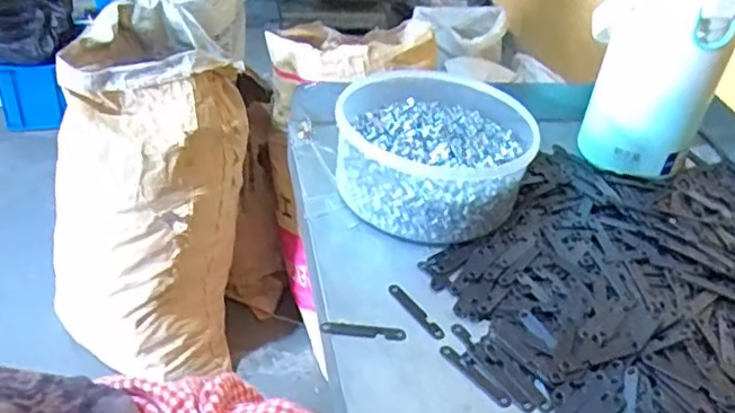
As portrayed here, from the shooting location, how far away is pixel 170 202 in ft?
3.968

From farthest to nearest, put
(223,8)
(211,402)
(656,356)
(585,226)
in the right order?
1. (223,8)
2. (585,226)
3. (656,356)
4. (211,402)

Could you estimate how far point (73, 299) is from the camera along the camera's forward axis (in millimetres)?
1296

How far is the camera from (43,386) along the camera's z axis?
25.4cm

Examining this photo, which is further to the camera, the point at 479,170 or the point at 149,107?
the point at 149,107

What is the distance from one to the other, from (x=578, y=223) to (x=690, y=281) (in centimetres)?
8.9

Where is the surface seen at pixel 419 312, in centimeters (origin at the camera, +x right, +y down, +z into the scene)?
(3.4, 6.8, 45.1)

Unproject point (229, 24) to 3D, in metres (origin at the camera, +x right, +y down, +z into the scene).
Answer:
(-0.302, -0.399, 1.528)

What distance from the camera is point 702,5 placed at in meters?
0.507

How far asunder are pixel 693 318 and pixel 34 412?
0.380 meters

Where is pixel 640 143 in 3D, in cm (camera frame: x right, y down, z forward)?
(22.8, -5.2, 58.1)

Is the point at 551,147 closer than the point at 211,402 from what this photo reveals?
No

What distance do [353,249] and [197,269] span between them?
887 mm

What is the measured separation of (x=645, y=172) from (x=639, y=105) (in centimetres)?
5.8

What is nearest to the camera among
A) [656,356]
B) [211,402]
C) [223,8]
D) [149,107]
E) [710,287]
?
[211,402]

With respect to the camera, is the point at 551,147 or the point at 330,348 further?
the point at 551,147

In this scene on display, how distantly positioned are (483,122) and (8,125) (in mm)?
1847

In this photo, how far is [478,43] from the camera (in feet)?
7.414

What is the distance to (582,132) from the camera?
0.624 m

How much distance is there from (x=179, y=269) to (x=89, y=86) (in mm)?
364

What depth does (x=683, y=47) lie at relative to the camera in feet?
1.742

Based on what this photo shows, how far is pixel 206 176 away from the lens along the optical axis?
125.9 centimetres

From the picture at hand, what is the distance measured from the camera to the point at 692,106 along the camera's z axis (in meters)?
0.561
